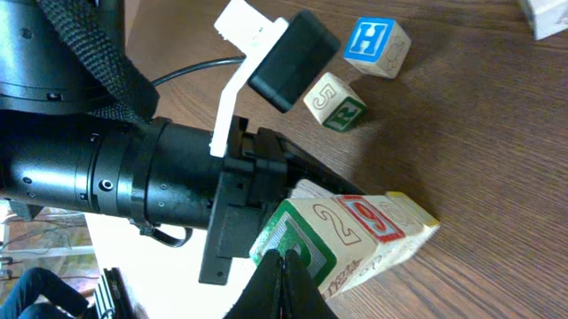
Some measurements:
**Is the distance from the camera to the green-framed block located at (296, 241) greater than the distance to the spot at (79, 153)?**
No

